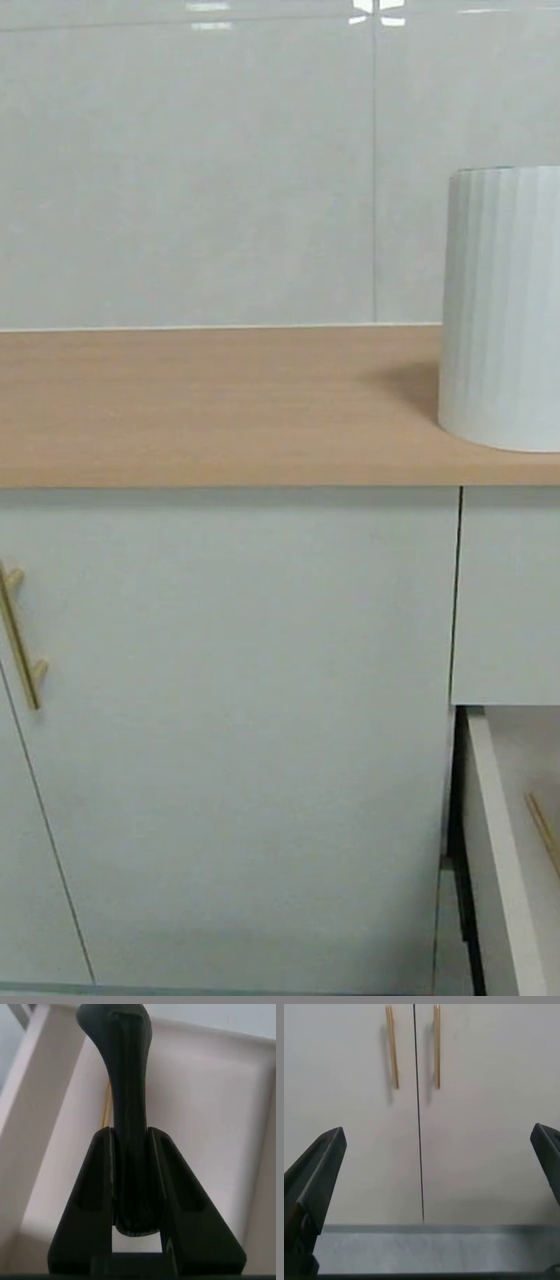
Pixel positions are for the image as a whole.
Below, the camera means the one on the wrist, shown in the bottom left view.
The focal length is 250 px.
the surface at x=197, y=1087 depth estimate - 44.2 cm
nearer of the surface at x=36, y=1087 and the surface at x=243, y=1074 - the surface at x=36, y=1087
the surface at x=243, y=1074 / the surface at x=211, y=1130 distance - 11.0 cm
